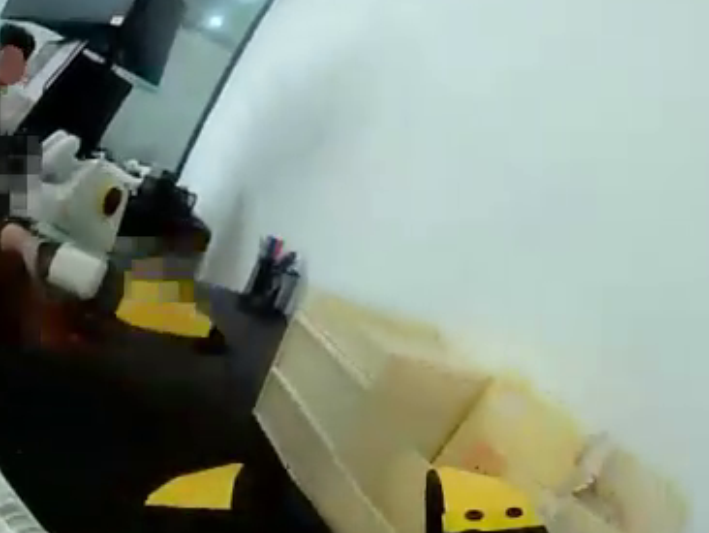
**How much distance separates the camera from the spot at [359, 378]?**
0.287 m

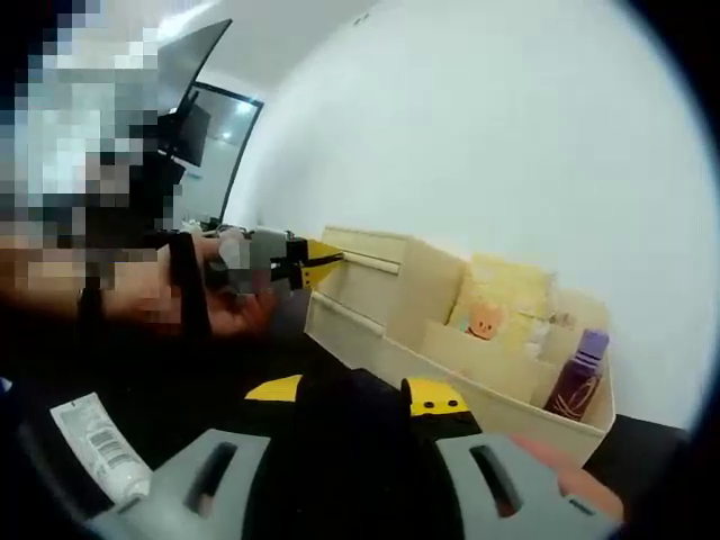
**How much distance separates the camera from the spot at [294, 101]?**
1.202 m

